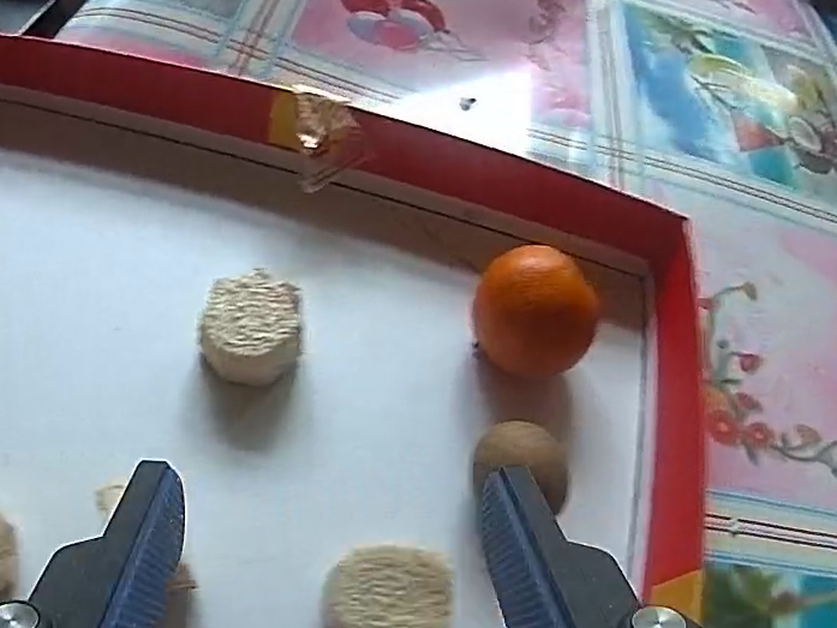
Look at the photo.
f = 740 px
[request] Sliding the brown round fruit at pixel (515,442) toward the beige cut chunk at pixel (255,322)? Push it right or left, as the camera sees it?
[reply] left
[request] If you slide a card upward over the picture from the bottom, which of the round beige chunk at pixel (388,593) or the beige cut chunk at pixel (255,322) disappears sooner?
[reply] the round beige chunk
[request] To keep a tool well away from the beige cut chunk at pixel (255,322), on which side of the brown round fruit at pixel (515,442) should it wait, left or right in the image?
[reply] right
